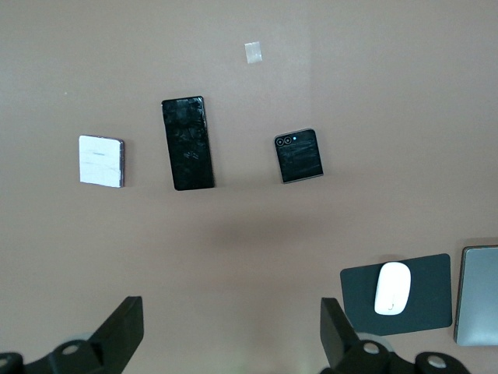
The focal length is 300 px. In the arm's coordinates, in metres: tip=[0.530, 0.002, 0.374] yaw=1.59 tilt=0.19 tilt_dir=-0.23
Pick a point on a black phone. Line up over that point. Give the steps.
Black phone: pixel (184, 114)
Where the gripper would land: (255, 167)
Offset right in the picture ≈ -0.118 m
Offset up in the picture ≈ 0.092 m
Picture right, in the arm's axes = (cos(yaw), sin(yaw)) = (cos(1.59), sin(1.59)) = (-0.019, 1.000)
Picture up, in the arm's axes = (-sin(yaw), cos(yaw)) = (-1.000, -0.019)
Move = offset right × picture right + offset up × picture up = -0.118 × (-0.019, 1.000) + 0.092 × (-1.000, -0.019) = (-0.090, -0.120) m
Target = tip + move = (0.530, 0.002) + (-0.090, -0.120) = (0.440, -0.118) m
Distance to move = √((-0.090)² + (-0.120)²) = 0.150 m
Lined up before the move (within 0.02 m)? 0.150 ≥ 0.02, so no
